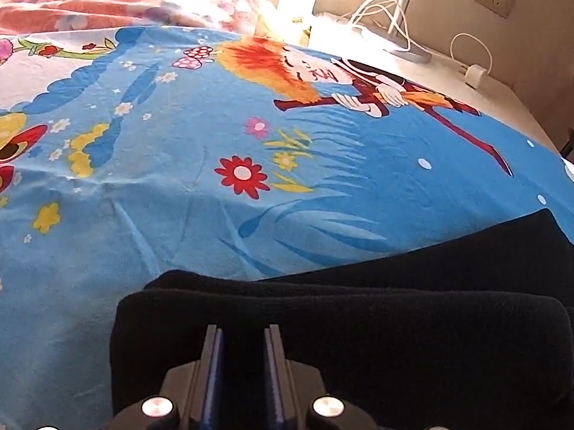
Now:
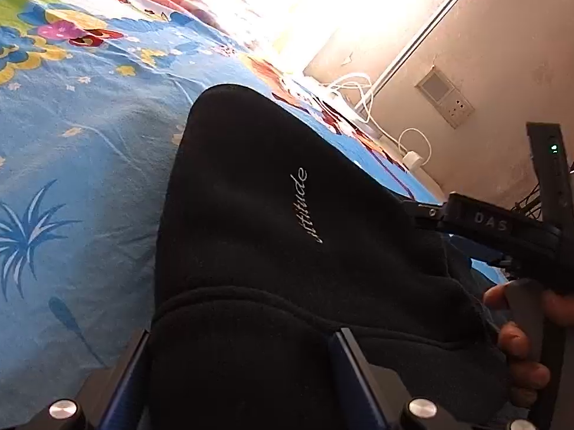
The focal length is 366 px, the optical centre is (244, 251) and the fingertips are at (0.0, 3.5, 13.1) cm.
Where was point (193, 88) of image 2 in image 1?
[142, 201]
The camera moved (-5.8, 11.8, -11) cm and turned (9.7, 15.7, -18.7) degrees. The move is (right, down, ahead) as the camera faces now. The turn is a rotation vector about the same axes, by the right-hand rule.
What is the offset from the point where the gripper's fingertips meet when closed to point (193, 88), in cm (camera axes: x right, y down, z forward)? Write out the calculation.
Match in image 1: (142, 201)
Lens distortion: significant, but it mostly cancels in the depth
Without the rotation = (142, 201) rotated by (-9.7, -15.7, 18.7) degrees = (41, 210)
Shift in x = 41 - 193 = -152 px
Pixels from centre = 41 - 244 = -203 px
Depth = (focal length * move right - pixels from centre * move ahead) / shift = (366 * (-5.8) - (-203) * (-11)) / (-152) = (-2122.8 - 2233) / (-152) = -4355.8 / (-152) = 28.7 cm
Right of the camera: about -4.4 cm
Down from the camera: about -13.8 cm
Offset = (right, down, depth) - fingertips = (-4.4, -13.8, 28.7) - (0.0, 3.5, 13.1) = (-4.4, -17.3, 15.6) cm
Is that point where the fingertips would close? no
